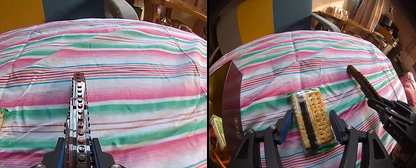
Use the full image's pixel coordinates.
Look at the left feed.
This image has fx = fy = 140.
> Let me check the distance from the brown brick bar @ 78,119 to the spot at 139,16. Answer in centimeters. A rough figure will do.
109
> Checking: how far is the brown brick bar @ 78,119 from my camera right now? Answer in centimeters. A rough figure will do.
12
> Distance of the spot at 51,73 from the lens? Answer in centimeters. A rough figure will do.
20
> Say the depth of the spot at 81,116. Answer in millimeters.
122
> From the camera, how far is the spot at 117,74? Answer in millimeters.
207
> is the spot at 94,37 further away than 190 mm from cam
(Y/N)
Y.
